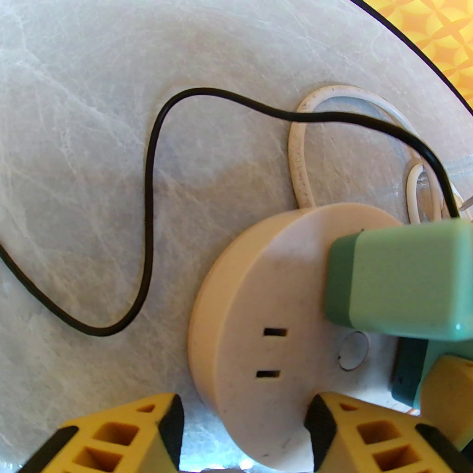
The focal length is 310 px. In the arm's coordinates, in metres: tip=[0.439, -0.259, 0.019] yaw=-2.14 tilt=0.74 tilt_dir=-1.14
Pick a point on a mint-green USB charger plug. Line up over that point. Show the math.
Mint-green USB charger plug: pixel (404, 282)
Spot straight below the gripper: (222, 390)
Offset right in the picture ≈ 0.021 m
Offset up in the picture ≈ 0.034 m
Picture right, in the arm's axes = (cos(yaw), sin(yaw)) = (cos(-2.14), sin(-2.14)) = (-0.539, -0.842)
Picture up, in the arm's axes = (-sin(yaw), cos(yaw)) = (0.842, -0.539)
Move = offset right · picture right + offset up · picture up = 0.021 · (-0.539, -0.842) + 0.034 · (0.842, -0.539) = (0.017, -0.036) m
New position = tip + move = (0.439, -0.259) + (0.017, -0.036) = (0.456, -0.295) m
Distance to move = √(0.017² + (-0.036)²) = 0.040 m
Lined up already (within 0.02 m)? 0.040 ≥ 0.02, so no
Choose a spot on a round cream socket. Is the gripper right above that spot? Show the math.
Round cream socket: pixel (266, 314)
Spot straight below the gripper: (222, 390)
Offset right in the picture ≈ 0.004 m
Offset up in the picture ≈ 0.027 m
Picture right, in the arm's axes = (cos(yaw), sin(yaw)) = (cos(-2.14), sin(-2.14)) = (-0.539, -0.842)
Picture up, in the arm's axes = (-sin(yaw), cos(yaw)) = (0.842, -0.539)
Move = offset right · picture right + offset up · picture up = 0.004 · (-0.539, -0.842) + 0.027 · (0.842, -0.539) = (0.021, -0.018) m
New position = tip + move = (0.439, -0.259) + (0.021, -0.018) = (0.460, -0.277) m
Distance to move = √(0.021² + (-0.018)²) = 0.028 m
Lined up (within 0.02 m)? 0.028 ≥ 0.02, so no
